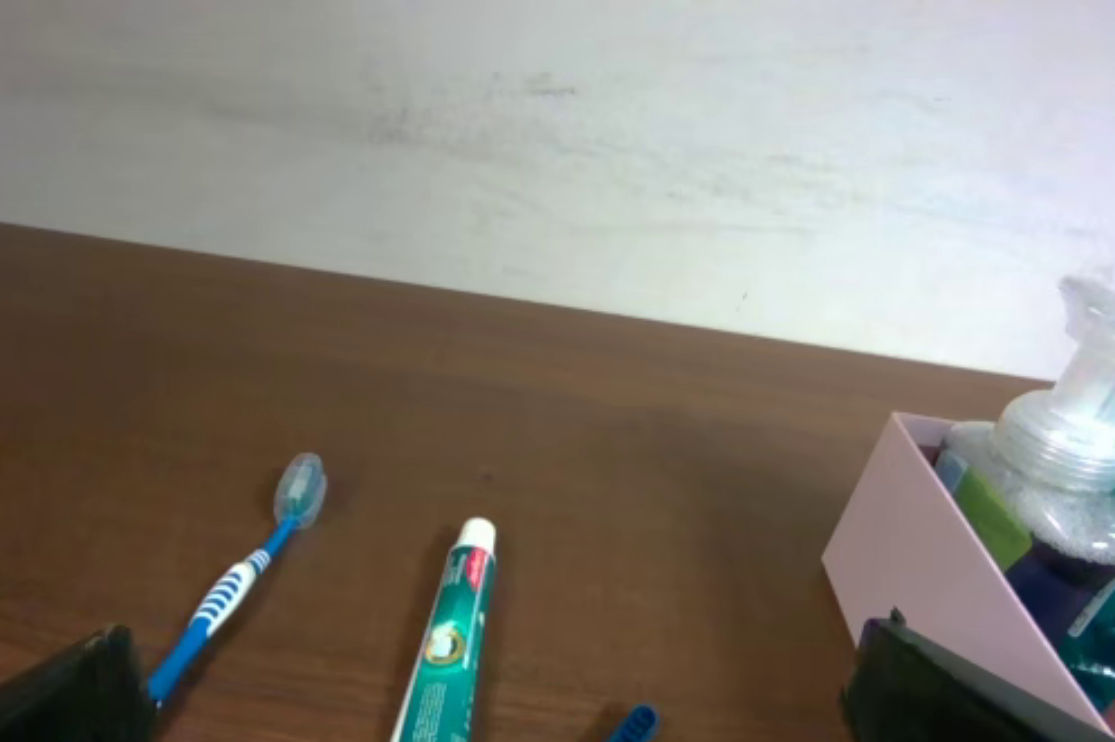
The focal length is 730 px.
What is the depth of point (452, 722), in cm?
25.7
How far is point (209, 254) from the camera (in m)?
0.63
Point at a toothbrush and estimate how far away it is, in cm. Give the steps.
Pixel: (306, 483)
Opposite edges: (163, 705), (319, 464)
Span in the image = √((319 - 163)² + (705 - 464)²) = 287 px
Actual span ≈ 12.8 cm
Depth = focal length × actual span / span in the image = 730 × 12.8 / 287 = 32.6 cm
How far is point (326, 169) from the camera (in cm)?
58.7
